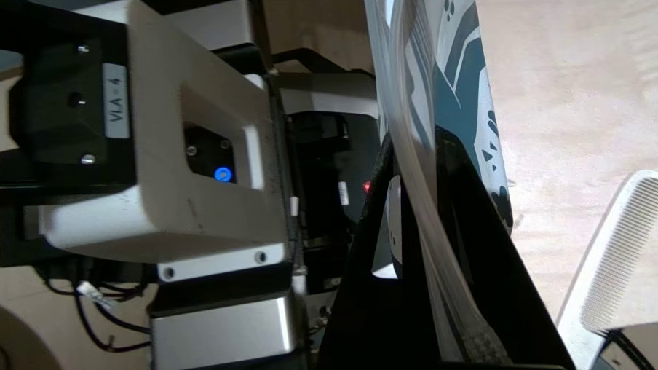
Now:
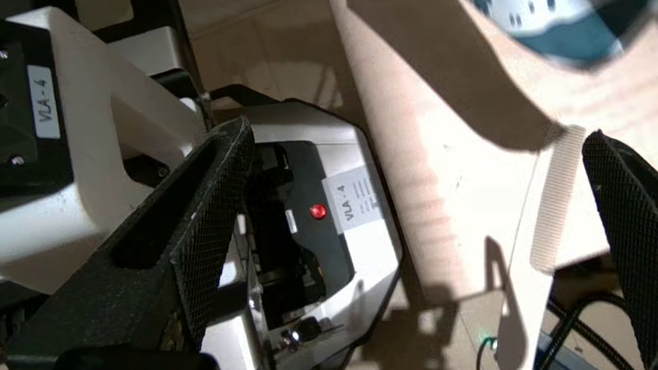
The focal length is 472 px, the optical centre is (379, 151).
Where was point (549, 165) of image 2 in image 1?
[620, 217]
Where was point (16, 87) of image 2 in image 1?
[91, 85]
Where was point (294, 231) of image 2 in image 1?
[345, 203]
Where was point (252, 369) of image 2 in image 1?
[288, 347]
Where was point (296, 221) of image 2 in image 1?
[349, 194]
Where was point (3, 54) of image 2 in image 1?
[83, 49]
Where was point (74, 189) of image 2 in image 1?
[137, 190]
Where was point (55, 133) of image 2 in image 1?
[124, 133]
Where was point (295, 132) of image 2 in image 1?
[358, 105]
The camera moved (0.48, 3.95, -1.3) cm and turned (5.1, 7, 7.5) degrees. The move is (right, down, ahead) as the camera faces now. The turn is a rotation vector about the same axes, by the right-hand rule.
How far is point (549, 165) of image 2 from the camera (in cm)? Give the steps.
Match in image 1: (620, 217)
Lens distortion: small
Corrected for the turn = (620, 217) rotated by (-5.1, -7, -7.5) degrees = (563, 228)
Disparity in y = 228 - 165 = 63 px
Pixels from centre = 228 - 151 = 77 px
Depth = (focal length * move down - pixels from centre * move ahead) / disparity = (472 * 3.95 - 77 * (-1.3)) / 63 = (1864.4 - (-100.1)) / 63 = 1964.5 / 63 = 31.2 cm
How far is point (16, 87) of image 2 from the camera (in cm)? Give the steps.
Match in image 1: (91, 85)
Lens distortion: small
Corrected for the turn = (91, 85) rotated by (-5.1, -7, -7.5) degrees = (3, 169)
Disparity in y = 169 - 87 = 82 px
Pixels from centre = 169 - 151 = 18 px
Depth = (focal length * move down - pixels from centre * move ahead) / disparity = (472 * 3.95 - 18 * (-1.3)) / 82 = (1864.4 - (-23.4)) / 82 = 1887.8 / 82 = 23.0 cm
